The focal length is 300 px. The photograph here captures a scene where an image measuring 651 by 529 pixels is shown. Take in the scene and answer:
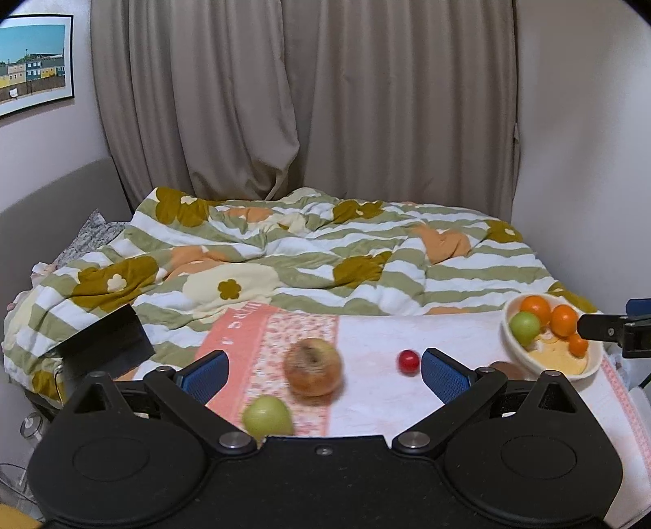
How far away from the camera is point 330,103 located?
47.87 inches

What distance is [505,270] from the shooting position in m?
0.876

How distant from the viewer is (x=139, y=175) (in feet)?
4.446

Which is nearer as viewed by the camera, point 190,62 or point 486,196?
point 190,62

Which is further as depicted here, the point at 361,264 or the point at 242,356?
the point at 361,264

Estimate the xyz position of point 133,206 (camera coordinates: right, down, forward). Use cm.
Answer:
(-109.0, -43.6, 143.8)

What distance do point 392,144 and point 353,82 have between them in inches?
14.05

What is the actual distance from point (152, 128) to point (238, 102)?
50.2 cm

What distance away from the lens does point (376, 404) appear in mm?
344

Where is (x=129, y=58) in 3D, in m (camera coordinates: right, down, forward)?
(-0.996, -1.143, 0.971)

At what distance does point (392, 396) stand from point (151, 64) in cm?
166.6

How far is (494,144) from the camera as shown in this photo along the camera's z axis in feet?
4.094

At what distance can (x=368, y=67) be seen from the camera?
1.112 m

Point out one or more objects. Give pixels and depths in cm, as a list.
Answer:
- small orange (578,345): 34.6 cm
- dark box (106,346): 66.4 cm

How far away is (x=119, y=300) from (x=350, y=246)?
79.4 cm

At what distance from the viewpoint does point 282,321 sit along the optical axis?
1.549ft

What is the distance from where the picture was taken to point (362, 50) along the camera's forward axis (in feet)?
3.480

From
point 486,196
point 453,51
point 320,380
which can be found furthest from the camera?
point 486,196
